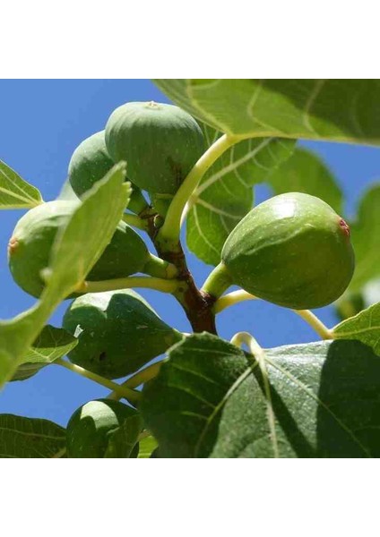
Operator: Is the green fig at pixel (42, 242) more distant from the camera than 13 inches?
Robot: yes
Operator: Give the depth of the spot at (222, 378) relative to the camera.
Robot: That's 19.7 inches.
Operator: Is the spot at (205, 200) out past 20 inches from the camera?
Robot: yes
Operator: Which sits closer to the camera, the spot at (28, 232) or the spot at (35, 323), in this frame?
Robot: The spot at (35, 323) is nearer.
